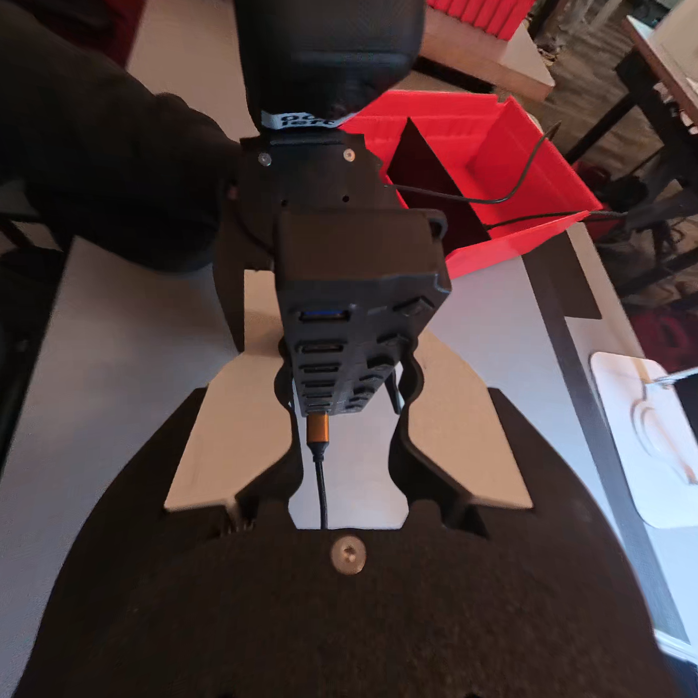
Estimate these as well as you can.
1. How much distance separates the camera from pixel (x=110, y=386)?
23.3cm
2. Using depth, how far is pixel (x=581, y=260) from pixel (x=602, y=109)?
397.1cm
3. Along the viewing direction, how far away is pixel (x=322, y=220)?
7.3cm
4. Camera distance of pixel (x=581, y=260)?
51.6cm
